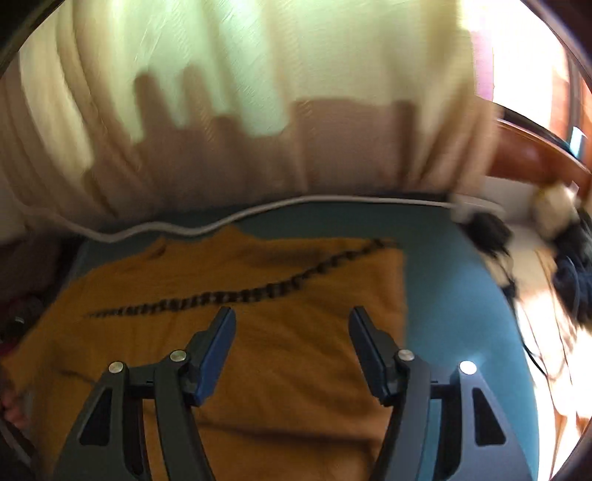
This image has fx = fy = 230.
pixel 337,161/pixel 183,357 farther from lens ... Pixel 337,161
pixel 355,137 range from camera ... 239 mm
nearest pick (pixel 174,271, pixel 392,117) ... Pixel 392,117
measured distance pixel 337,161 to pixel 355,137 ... 40 mm
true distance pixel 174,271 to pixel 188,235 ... 58 mm
